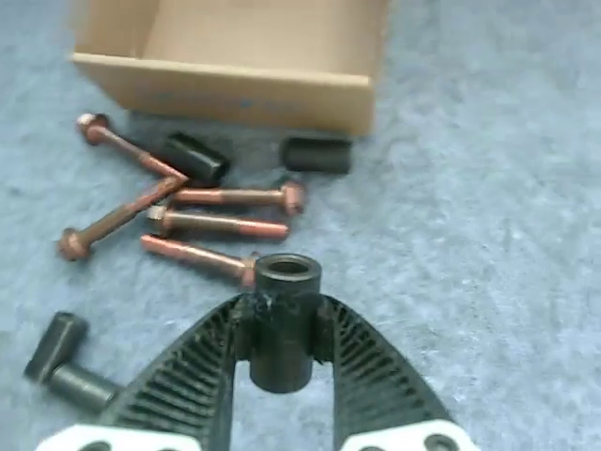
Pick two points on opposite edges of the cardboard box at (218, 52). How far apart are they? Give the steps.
Real size: about 16.2 cm
Edge pixels: (76, 38), (378, 68)
Size in pixels = sqrt((378 - 76)^2 + (68 - 38)^2) = 303 px
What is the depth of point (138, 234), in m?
0.242
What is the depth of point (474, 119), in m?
0.231
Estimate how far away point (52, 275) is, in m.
0.244
